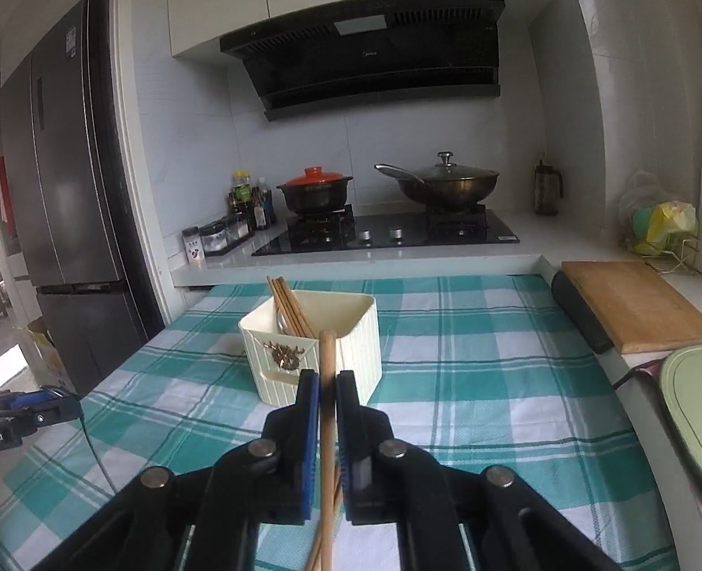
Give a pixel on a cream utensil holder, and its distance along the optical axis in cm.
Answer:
(356,348), 40.8 cm

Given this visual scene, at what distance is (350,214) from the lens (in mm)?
1187

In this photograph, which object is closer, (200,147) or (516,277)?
(516,277)

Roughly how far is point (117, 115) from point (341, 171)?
2.816ft

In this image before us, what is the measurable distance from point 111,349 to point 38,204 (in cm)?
69.4

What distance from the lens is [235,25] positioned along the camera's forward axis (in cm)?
81.9

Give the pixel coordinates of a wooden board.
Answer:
[636, 306]

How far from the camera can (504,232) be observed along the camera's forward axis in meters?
0.910

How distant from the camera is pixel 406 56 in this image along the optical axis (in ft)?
3.186

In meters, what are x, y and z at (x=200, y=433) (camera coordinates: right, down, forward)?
(-0.203, 0.204, 0.415)

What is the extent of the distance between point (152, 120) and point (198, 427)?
35.90 inches

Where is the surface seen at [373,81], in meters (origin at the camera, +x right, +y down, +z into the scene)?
(0.090, -0.716, 1.071)

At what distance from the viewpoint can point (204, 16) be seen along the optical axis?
2.673ft

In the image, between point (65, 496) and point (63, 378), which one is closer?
point (65, 496)

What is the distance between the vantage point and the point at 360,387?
0.435 metres

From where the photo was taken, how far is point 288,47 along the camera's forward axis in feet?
3.192

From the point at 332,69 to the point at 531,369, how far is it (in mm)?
1094

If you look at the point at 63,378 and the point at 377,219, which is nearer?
the point at 377,219

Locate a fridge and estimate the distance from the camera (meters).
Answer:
(59, 167), 0.859 meters

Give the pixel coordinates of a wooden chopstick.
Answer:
[327,467]

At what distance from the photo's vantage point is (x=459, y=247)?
33.28 inches
